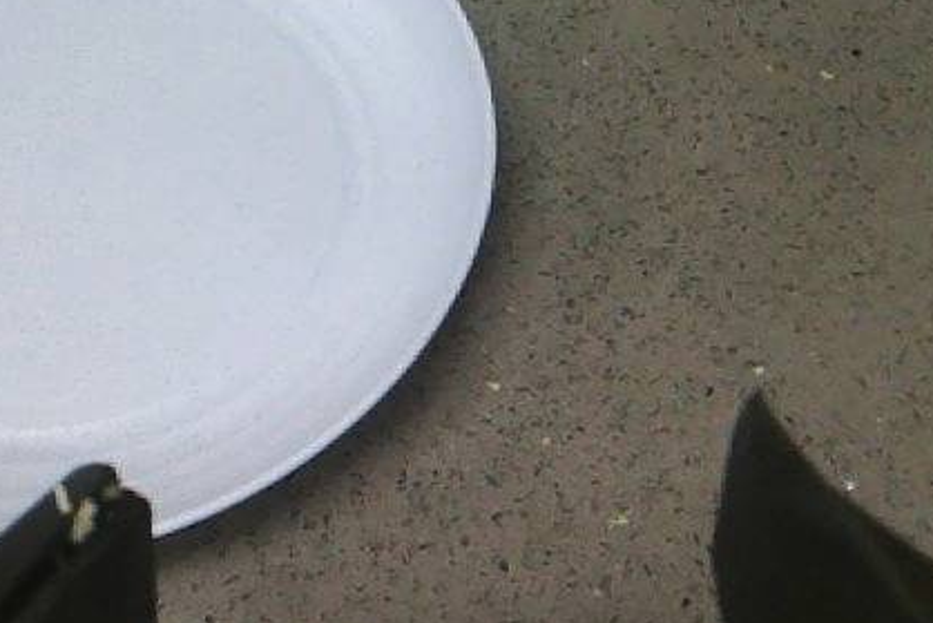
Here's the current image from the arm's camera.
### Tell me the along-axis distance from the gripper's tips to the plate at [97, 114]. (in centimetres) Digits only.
20.4

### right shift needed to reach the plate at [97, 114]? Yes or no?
no

